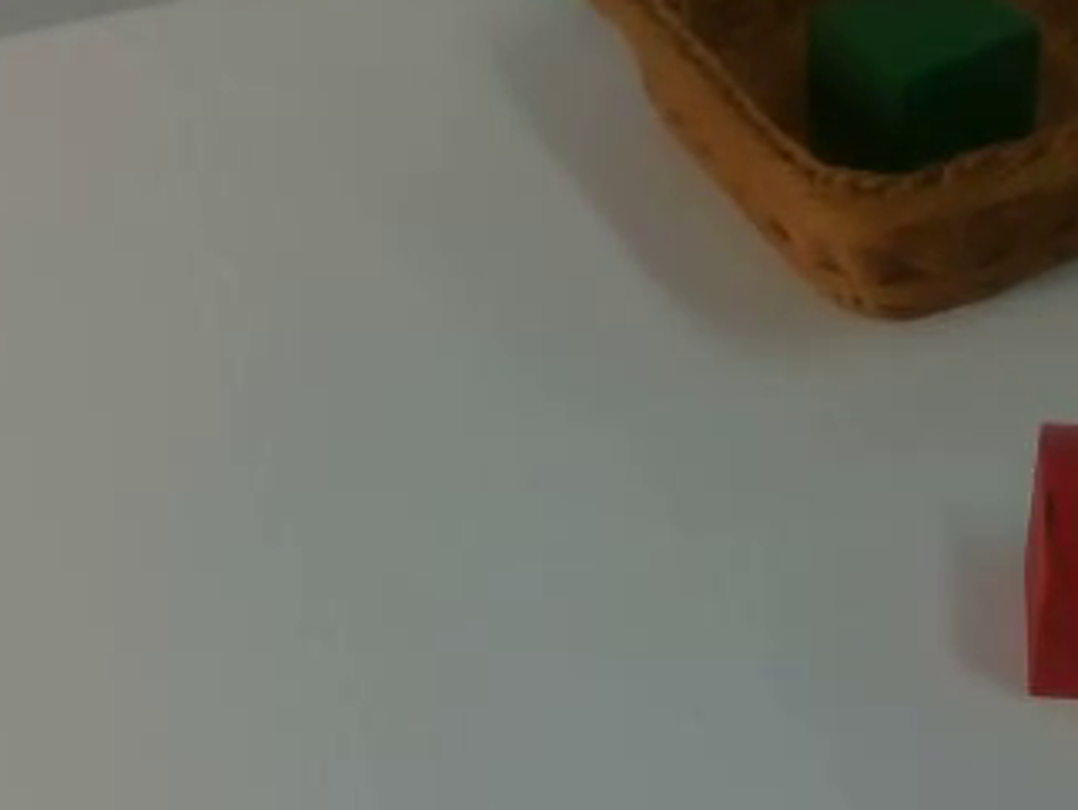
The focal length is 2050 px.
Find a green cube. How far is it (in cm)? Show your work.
Pixel: (925, 65)
Endpoints: (808, 66), (1039, 66)
Size in pixels = 1039 − 808 = 231 px
Physical size ≈ 6.7 cm
Depth = focal length × physical size ÷ size in pixels = 2050 × 6.7 ÷ 231 = 59.5 cm
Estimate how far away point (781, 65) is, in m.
0.664
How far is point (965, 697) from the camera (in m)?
0.511
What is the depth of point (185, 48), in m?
0.693
